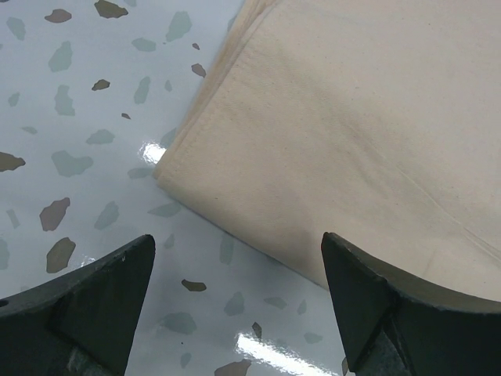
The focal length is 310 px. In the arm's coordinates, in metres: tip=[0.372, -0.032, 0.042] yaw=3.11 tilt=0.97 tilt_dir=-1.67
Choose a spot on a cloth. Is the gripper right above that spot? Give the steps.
Cloth: at (343, 117)
Spot straight below the gripper: (235, 238)
Error right in the image: about 0.067 m
Error up in the image: about 0.075 m
Image right, in the arm's axes = (cos(yaw), sin(yaw)) = (cos(3.11), sin(3.11)) = (-1.000, 0.032)
Image up, in the arm's axes = (-sin(yaw), cos(yaw)) = (-0.032, -1.000)
Move = error right * image right + error up * image up = 0.067 * (-1.000, 0.032) + 0.075 * (-0.032, -1.000) = (-0.069, -0.073) m
Goal = tip + move = (0.372, -0.032) + (-0.069, -0.073) = (0.303, -0.105) m
Length of the move = sqrt((-0.069)^2 + (-0.073)^2) = 0.100 m
Lined up (within 0.02 m)? 0.100 >= 0.02, so no
